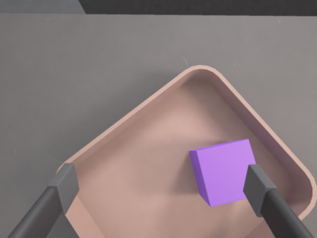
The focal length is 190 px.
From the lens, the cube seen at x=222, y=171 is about 0.17m away.
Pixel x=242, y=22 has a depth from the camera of 0.25m.
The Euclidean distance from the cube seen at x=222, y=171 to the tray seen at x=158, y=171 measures 0.08m.
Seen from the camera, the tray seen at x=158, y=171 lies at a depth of 0.22m.
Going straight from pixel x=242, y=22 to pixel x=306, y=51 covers 0.09m.
